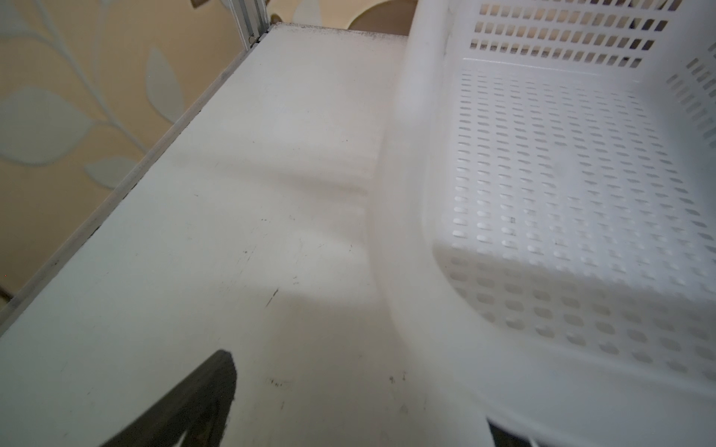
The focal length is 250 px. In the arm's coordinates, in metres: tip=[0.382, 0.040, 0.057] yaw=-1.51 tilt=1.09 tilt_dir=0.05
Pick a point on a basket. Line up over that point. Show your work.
Basket: at (543, 224)
Spot straight below the gripper: (355, 377)
Error right in the picture ≈ 0.131 m
Error up in the picture ≈ 0.086 m
Picture right, in the arm's axes = (cos(yaw), sin(yaw)) = (cos(-1.51), sin(-1.51)) = (0.061, -0.998)
Picture up, in the arm's axes = (-sin(yaw), cos(yaw)) = (0.998, 0.061)
Move = error right × picture right + error up × picture up = 0.131 × (0.061, -0.998) + 0.086 × (0.998, 0.061) = (0.094, -0.125) m
Goal = tip + move = (0.382, 0.040) + (0.094, -0.125) = (0.476, -0.085) m
Length of the move = √(0.094² + (-0.125)²) = 0.156 m
Lined up before moving (within 0.02 m)? 0.156 ≥ 0.02, so no
